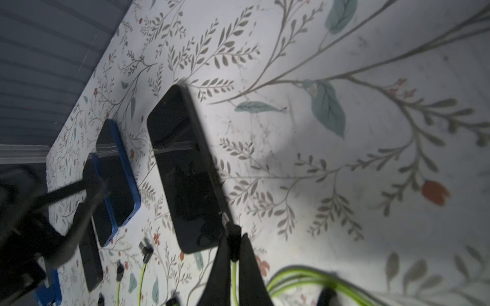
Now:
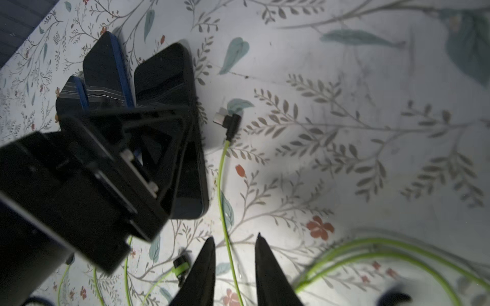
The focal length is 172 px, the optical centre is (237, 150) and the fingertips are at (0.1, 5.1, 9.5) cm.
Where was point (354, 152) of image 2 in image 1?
[271, 198]
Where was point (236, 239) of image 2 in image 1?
[203, 281]
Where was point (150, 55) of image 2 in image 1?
[136, 130]
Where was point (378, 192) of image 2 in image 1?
[292, 231]
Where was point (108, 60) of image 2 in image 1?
[111, 139]
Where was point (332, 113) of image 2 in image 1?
[251, 167]
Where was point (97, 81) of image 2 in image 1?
[106, 153]
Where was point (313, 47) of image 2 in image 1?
[231, 116]
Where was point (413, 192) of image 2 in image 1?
[315, 229]
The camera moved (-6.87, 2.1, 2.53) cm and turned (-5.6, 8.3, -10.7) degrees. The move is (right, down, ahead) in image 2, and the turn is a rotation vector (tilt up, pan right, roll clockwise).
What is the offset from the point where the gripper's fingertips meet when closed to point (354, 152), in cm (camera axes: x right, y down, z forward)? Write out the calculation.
In image 1: (271, 198)
Lens distortion: small
With the camera's turn undone = (271, 198) rotated by (5.6, -8.3, 10.7) degrees = (238, 183)
Disparity in x = 238 - 354 = -116 px
Pixels from centre = 238 - 237 = 1 px
Depth = (focal length · move right - pixels from centre · move ahead) / disparity = (172 · (-6.87) - 1 · 2.53) / (-116) = (-1181.64 - 2.53) / (-116) = -1184.17 / (-116) = 10.2 cm
Right of the camera = (x - centre x) · depth / focal length = (354 - 237) · 10.2 / 172 = 6.9 cm
Down from the camera = (y - centre y) · depth / focal length = (152 - 150) · 10.2 / 172 = 0.1 cm
From the fingertips = (right, down, depth) - fingertips = (6.9, 0.1, 10.2) - (0.1, 5.1, 9.5) = (6.8, -5.0, 0.7) cm
Between the fingers? no
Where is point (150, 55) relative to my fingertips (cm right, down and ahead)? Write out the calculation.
In image 1: (136, 130)
Lens distortion: small
With the camera's turn undone = (136, 130) rotated by (5.6, -8.3, 10.7) degrees = (104, 86)
Disparity in x = 104 - 150 = -46 px
Pixels from centre = 104 - 237 = -133 px
Depth = (focal length · move right - pixels from centre · move ahead) / disparity = (172 · (-6.87) - (-133) · 2.53) / (-46) = (-1181.64 - (-336.49)) / (-46) = -845.15 / (-46) = 18.4 cm
Right of the camera ≈ -9.4 cm
Down from the camera ≈ -9.5 cm
From the fingertips = (right, down, depth) - fingertips = (-9.4, -9.5, 18.4) - (0.1, 5.1, 9.5) = (-9.5, -14.6, 8.9) cm
Between the fingers? no
